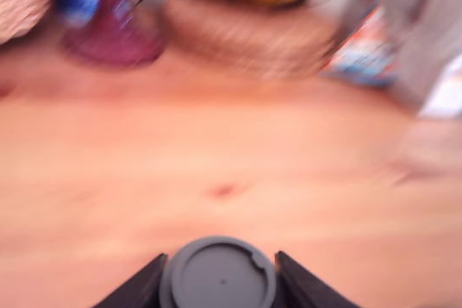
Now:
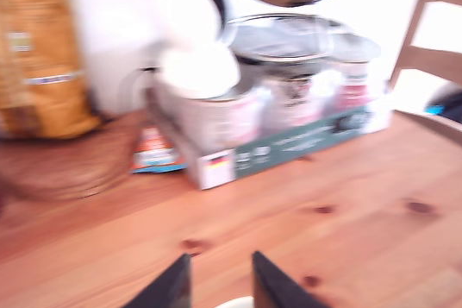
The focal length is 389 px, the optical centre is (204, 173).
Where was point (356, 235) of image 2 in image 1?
out of view
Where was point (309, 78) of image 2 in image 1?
out of view
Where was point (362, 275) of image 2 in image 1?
out of view
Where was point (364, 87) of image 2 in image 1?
out of view
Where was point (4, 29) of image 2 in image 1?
out of view
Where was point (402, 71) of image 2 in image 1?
out of view
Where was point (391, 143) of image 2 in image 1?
out of view
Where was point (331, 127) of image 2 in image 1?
out of view
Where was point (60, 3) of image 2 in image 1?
out of view
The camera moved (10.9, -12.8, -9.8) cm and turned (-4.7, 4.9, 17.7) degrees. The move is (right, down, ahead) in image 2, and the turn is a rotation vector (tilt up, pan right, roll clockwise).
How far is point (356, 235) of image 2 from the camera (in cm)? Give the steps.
Match in image 1: out of view, so can't triangulate
Depth ≈ 47.9 cm
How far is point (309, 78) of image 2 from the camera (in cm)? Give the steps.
Match in image 1: out of view, so can't triangulate
Depth ≈ 53.2 cm
